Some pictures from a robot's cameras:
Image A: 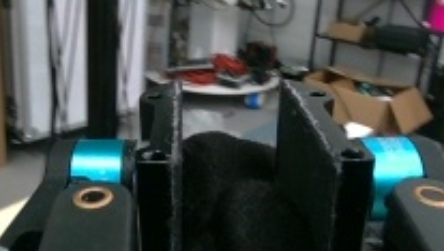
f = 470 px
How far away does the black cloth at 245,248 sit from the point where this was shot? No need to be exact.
about 0.1m

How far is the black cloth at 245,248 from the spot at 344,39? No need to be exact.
about 3.1m

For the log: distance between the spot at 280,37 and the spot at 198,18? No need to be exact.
about 0.7m

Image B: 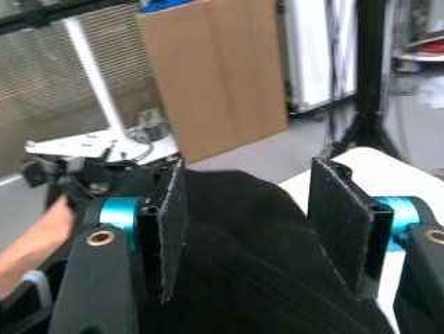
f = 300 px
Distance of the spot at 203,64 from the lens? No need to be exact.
about 1.6m

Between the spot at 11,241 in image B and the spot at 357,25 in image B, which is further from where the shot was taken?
the spot at 11,241 in image B

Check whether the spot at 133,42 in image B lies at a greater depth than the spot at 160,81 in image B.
yes

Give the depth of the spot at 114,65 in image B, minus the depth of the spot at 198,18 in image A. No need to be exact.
-1.2m

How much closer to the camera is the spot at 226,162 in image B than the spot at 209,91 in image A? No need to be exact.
1.1m

